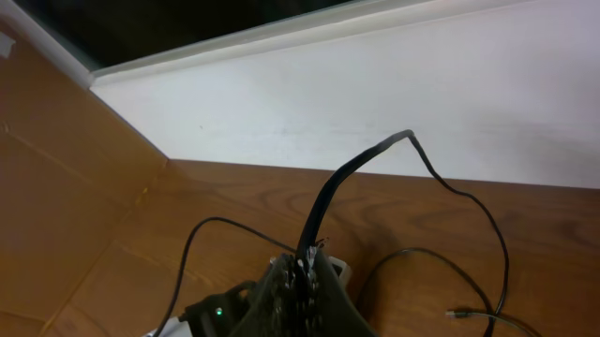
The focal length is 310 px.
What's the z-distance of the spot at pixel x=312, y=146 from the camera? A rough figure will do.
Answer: 71 cm.
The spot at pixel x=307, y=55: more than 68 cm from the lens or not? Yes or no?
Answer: No.
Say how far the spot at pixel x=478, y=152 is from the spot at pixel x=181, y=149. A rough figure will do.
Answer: 88 cm.
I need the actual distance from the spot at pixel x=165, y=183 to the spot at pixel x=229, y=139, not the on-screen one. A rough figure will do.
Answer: 38 cm.
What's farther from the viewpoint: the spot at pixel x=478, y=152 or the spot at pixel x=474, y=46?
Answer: The spot at pixel x=478, y=152.
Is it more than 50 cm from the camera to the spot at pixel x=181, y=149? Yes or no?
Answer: Yes.
